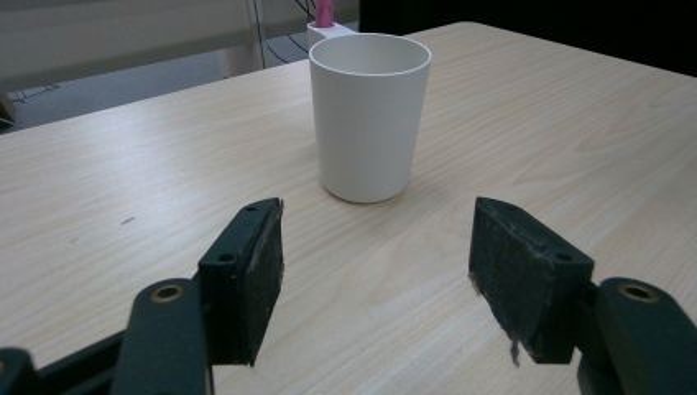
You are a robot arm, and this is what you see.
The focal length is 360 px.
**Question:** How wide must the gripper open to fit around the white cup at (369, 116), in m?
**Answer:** 0.067 m

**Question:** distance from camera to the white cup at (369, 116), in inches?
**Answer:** 8.1 in

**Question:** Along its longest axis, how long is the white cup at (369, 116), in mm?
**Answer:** 115 mm

